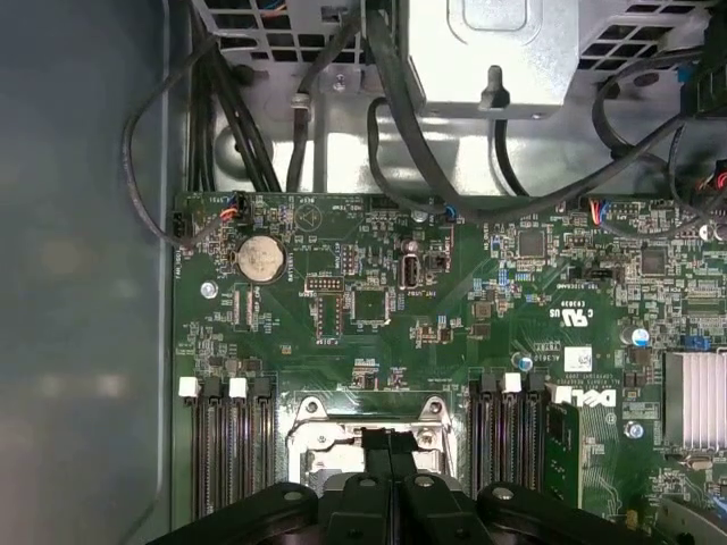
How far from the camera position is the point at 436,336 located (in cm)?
20.6

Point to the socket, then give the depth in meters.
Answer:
[311,426], 0.199 meters

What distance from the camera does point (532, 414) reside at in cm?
20.2

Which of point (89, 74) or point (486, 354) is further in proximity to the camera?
point (486, 354)

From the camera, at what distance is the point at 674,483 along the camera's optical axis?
208 millimetres

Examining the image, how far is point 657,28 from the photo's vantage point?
0.589 ft

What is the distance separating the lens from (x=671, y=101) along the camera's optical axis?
0.225m

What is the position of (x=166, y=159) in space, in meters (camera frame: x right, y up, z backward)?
(-0.087, 0.052, -0.197)

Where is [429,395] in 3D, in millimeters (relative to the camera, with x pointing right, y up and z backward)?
(30, -54, -205)

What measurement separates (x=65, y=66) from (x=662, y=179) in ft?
0.833

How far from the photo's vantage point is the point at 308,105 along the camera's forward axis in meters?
0.216

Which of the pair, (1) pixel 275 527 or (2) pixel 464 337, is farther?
(2) pixel 464 337

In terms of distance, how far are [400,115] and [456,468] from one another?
15.5cm

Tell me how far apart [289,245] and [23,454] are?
0.121 m

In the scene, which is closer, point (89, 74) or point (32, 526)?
point (32, 526)

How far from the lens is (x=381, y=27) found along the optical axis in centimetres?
13.7

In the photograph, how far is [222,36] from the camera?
0.618ft

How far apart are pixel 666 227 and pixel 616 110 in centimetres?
6.4
